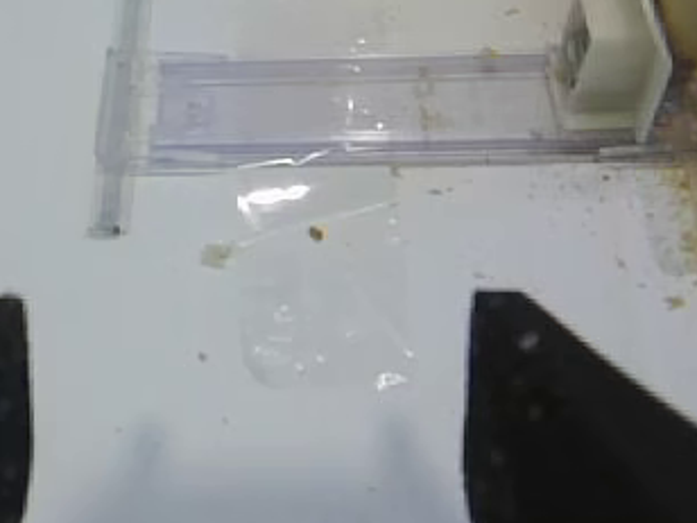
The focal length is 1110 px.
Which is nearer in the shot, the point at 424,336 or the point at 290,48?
the point at 424,336

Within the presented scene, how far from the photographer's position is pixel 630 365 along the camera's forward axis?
29.3 centimetres

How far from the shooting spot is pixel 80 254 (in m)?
0.30

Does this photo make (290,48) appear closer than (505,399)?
No

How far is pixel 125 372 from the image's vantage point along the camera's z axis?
29.0 centimetres

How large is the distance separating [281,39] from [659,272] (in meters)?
0.13

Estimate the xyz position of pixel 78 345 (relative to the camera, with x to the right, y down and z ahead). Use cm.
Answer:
(-7.1, 2.2, 29.3)

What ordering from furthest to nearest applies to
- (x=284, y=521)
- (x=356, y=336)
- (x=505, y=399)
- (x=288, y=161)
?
(x=288, y=161) → (x=356, y=336) → (x=284, y=521) → (x=505, y=399)

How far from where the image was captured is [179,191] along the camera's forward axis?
0.31m

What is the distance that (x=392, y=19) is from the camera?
341 millimetres

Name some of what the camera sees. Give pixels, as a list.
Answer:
- clear rack [399,100]

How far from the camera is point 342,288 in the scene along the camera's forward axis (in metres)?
0.30

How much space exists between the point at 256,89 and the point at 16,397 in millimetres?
225

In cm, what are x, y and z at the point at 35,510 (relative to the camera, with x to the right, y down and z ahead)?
(-7.6, 6.0, 27.5)

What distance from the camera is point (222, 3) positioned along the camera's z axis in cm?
34.4

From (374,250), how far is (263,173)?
0.130ft

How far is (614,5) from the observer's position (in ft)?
0.94

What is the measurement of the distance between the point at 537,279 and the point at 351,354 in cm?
5.3
